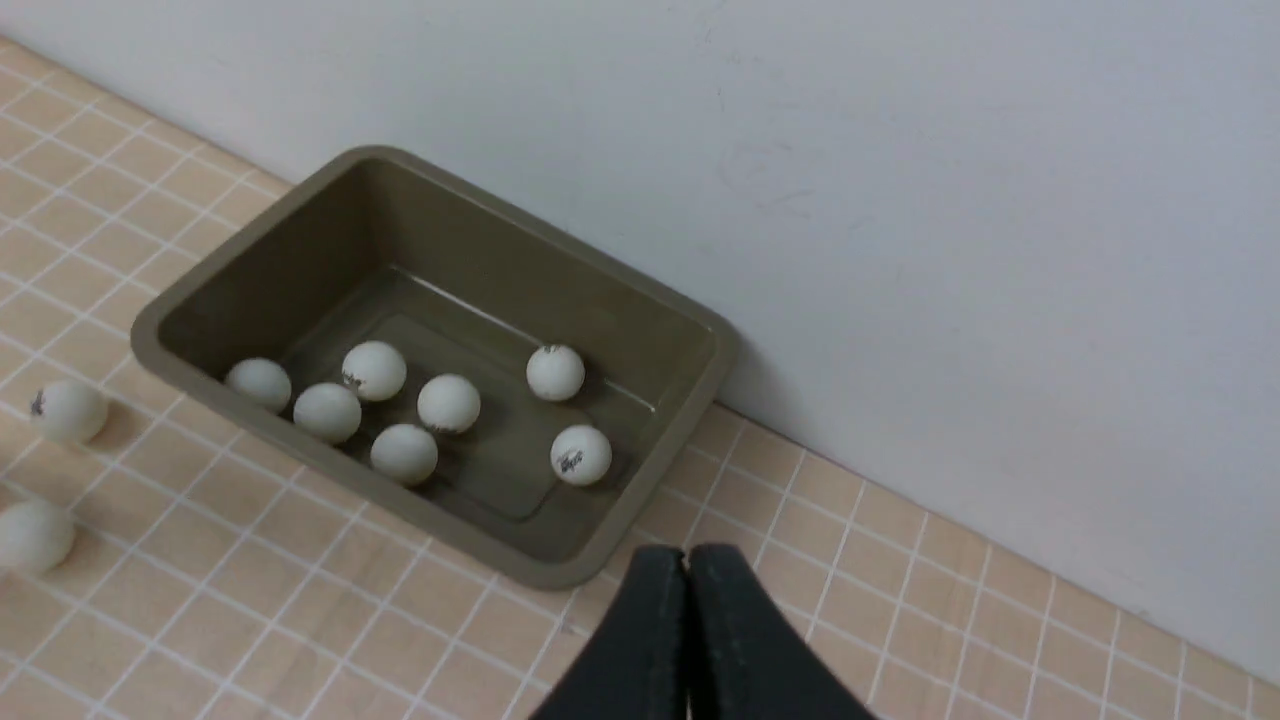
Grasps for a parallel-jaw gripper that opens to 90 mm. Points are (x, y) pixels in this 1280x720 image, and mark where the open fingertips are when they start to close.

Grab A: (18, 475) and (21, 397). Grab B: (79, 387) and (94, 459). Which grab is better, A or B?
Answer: B

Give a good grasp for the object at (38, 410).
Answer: [[73, 377], [81, 476]]

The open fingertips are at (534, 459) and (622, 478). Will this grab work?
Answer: No

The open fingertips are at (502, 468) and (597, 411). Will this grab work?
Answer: No

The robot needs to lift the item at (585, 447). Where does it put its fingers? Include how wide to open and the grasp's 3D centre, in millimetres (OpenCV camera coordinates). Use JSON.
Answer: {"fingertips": [[534, 505], [606, 426]], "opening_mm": 79, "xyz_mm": [-58, 59, 604]}

